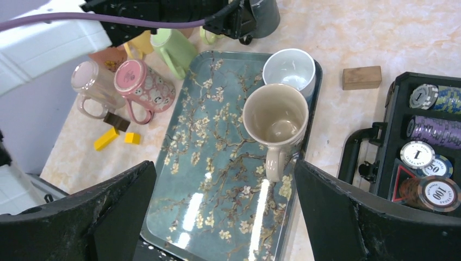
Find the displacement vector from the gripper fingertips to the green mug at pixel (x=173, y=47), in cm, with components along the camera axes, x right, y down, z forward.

(-12.3, -20.9, 37.3)

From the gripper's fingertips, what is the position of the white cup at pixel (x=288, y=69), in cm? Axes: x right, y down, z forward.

(11.7, -14.2, 30.6)

